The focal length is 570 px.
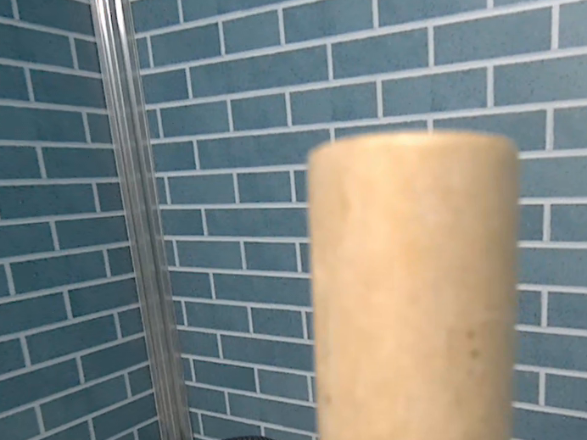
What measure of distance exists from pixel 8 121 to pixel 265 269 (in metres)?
0.328

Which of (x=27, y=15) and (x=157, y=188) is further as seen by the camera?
(x=157, y=188)

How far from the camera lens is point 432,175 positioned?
5.4cm

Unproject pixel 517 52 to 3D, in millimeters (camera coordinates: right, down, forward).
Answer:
(219, -147, 556)

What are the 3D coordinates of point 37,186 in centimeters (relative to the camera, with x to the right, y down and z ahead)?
(-30.0, -2.7, 79.0)

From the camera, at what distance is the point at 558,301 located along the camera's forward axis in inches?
21.32

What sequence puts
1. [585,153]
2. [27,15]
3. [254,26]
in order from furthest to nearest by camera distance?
[27,15] > [254,26] > [585,153]

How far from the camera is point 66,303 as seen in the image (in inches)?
31.60

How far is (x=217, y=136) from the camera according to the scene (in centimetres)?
80.5

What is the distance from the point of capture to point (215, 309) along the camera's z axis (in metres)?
0.843

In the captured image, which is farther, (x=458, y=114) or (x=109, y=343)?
(x=109, y=343)

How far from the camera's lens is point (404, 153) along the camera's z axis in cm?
5.4

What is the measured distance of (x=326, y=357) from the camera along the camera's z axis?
0.196ft

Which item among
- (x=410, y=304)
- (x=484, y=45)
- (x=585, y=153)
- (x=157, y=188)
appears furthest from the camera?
(x=157, y=188)

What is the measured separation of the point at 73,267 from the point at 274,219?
272 mm

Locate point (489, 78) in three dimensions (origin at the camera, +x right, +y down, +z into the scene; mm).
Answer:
(197, -129, 574)

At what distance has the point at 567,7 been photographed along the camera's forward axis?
526 millimetres

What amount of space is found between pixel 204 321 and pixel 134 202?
7.12 inches

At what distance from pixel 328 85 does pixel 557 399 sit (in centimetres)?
41.4

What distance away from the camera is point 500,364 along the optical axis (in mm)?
55

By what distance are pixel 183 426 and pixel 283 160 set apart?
16.74 inches

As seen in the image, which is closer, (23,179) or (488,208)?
(488,208)

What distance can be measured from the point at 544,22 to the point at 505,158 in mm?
554
